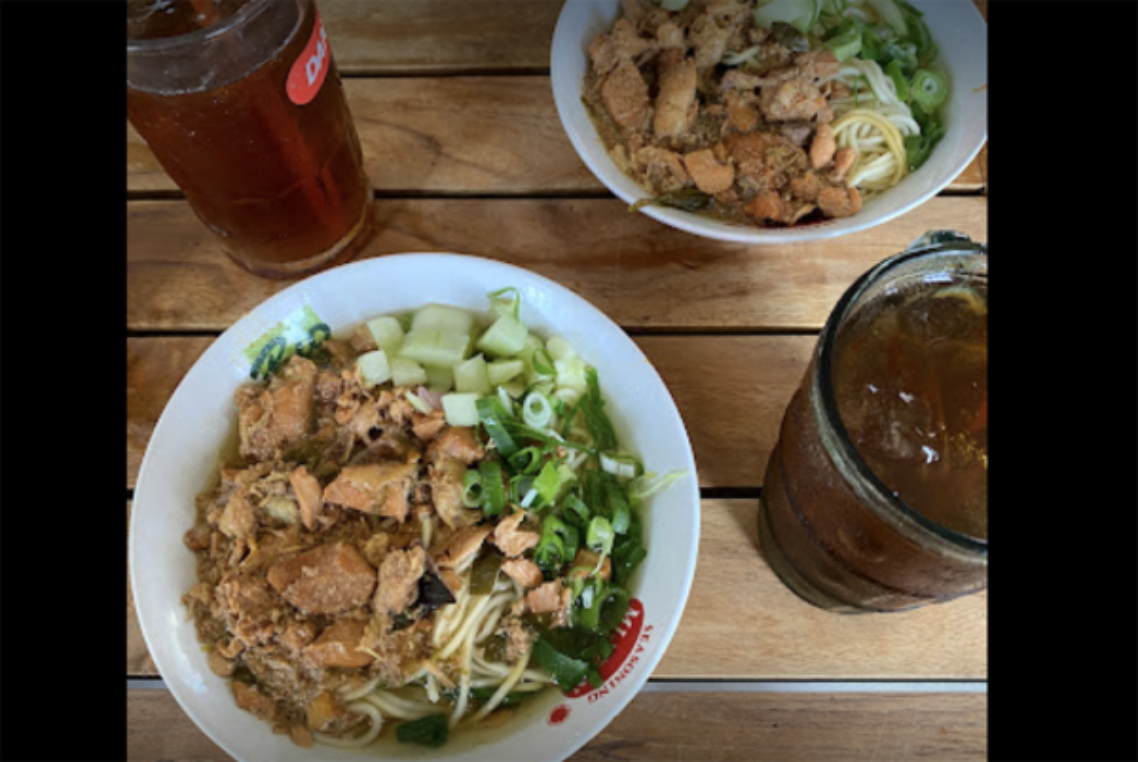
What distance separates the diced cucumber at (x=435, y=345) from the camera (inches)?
18 inches
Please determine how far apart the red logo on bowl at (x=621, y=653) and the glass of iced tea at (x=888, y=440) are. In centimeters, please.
12 centimeters
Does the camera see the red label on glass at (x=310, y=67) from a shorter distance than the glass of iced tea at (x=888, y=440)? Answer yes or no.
no
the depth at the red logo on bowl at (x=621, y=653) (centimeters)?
41 centimeters
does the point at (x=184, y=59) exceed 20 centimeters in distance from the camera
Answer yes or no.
yes
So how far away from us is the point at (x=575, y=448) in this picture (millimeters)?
435 millimeters
